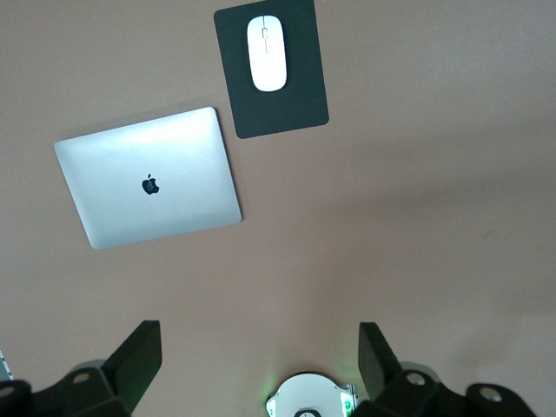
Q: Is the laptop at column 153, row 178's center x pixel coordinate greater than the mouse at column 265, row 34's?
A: No
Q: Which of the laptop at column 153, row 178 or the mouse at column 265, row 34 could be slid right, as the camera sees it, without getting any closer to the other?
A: The mouse
